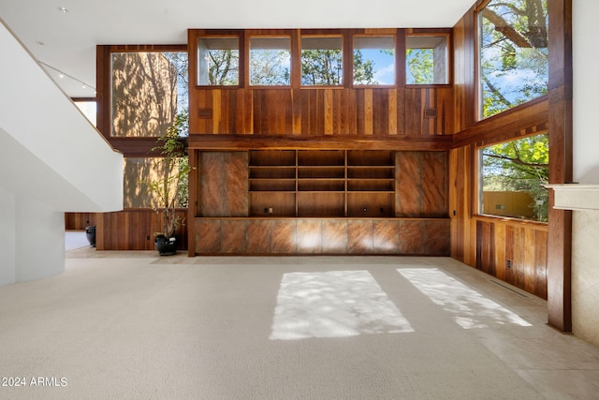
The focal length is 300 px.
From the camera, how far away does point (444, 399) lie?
1.77 meters

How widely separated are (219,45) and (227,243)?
391 cm

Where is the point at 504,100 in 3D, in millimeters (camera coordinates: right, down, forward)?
(2934, -1417, 4270)

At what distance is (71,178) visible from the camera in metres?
3.47

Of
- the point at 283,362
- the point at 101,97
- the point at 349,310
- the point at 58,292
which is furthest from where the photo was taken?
the point at 101,97

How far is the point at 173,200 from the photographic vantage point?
6.21 metres

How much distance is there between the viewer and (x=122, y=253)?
620 cm

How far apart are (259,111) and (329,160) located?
1770 millimetres

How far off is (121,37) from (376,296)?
684cm

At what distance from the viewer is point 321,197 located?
6.36 metres

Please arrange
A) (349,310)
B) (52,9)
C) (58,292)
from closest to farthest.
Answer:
1. (349,310)
2. (58,292)
3. (52,9)

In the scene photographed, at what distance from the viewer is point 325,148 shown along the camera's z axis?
230 inches

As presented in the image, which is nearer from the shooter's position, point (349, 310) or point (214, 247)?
point (349, 310)

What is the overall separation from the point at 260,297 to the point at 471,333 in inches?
85.7

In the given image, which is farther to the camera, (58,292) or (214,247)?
(214,247)

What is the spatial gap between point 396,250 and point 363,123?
2.57m

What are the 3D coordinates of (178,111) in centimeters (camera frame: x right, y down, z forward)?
(-261, -192, 645)

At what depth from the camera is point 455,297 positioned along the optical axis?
355cm

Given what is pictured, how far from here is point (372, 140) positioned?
18.9 ft

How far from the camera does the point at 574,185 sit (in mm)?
2383

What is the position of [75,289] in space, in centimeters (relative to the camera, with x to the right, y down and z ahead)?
(-286, 115, 382)

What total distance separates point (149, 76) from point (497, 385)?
24.7 ft
